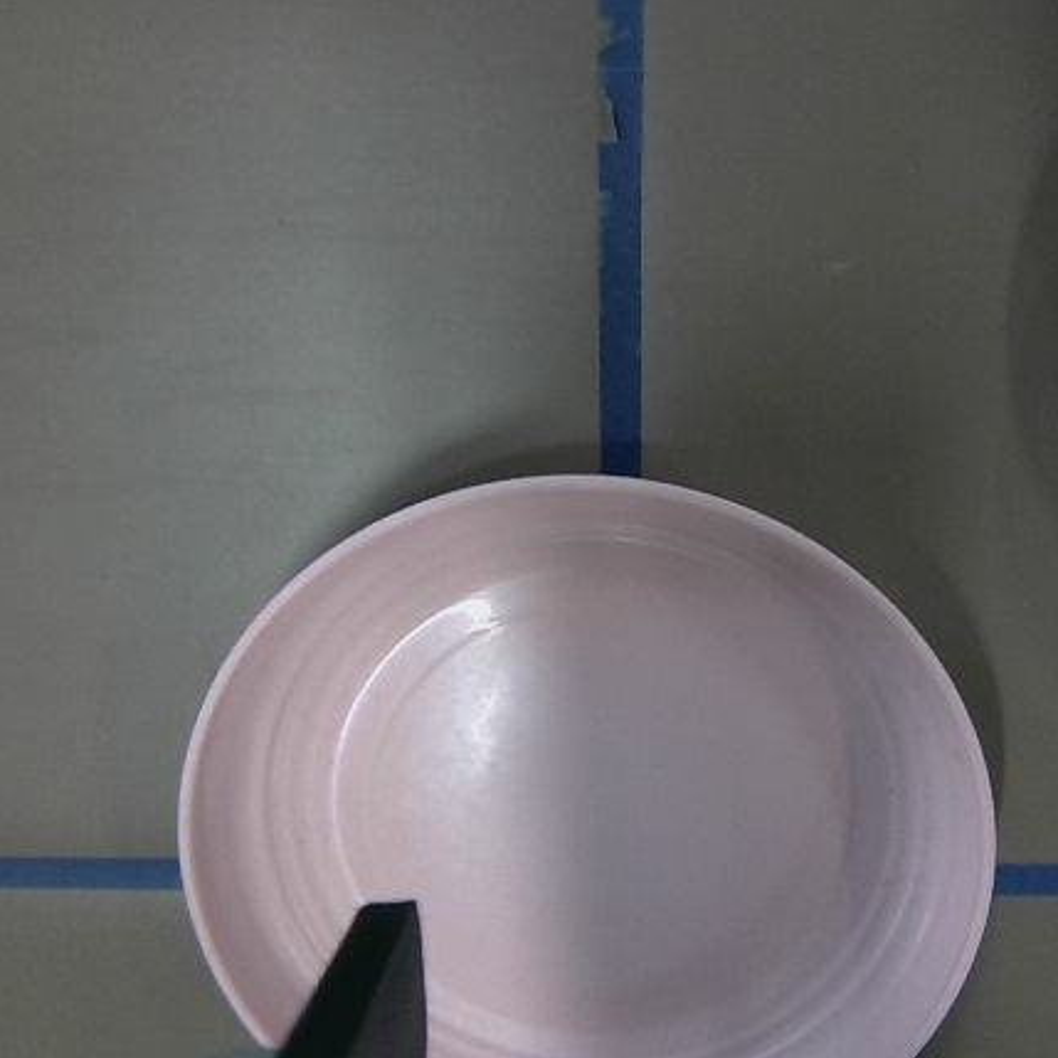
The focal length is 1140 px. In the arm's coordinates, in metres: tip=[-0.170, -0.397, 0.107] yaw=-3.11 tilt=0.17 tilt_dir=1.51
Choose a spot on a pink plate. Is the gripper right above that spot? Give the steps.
Pink plate: at (595, 716)
Where the gripper would land: (732, 608)
Offset right in the picture ≈ -0.034 m
Offset up in the picture ≈ -0.028 m
Picture right, in the arm's axes = (cos(yaw), sin(yaw)) = (cos(-3.11), sin(-3.11)) = (-1.000, -0.032)
Picture up, in the arm's axes = (-sin(yaw), cos(yaw)) = (0.032, -1.000)
Move = offset right × picture right + offset up × picture up = -0.034 × (-1.000, -0.032) + (-0.028) × (0.032, -1.000) = (0.033, 0.029) m
Target = tip + move = (-0.170, -0.397) + (0.033, 0.029) = (-0.137, -0.368) m
Length of the move = √(0.033² + 0.029²) = 0.044 m
Lined up (within 0.02 m)? 0.044 ≥ 0.02, so no
